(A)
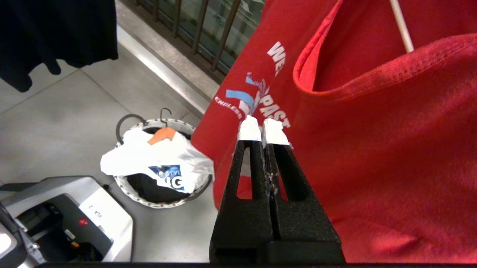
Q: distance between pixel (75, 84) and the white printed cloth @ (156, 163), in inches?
Approx. 32.6 in
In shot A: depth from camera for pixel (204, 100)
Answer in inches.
Approx. 49.7 in
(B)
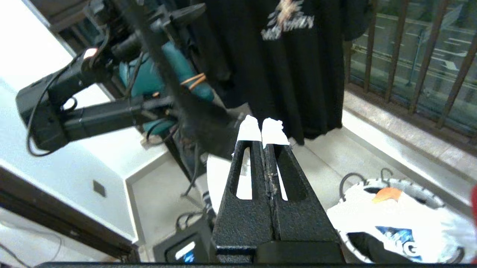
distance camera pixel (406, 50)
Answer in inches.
Approx. 40.7 in
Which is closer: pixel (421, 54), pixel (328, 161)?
Pixel (421, 54)
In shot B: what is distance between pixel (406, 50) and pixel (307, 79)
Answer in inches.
Approx. 21.8 in
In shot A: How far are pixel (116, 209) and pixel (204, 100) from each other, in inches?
Approx. 25.5 in
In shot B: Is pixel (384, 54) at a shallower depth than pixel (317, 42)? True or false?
False
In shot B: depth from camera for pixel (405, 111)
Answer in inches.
Approx. 46.9 in
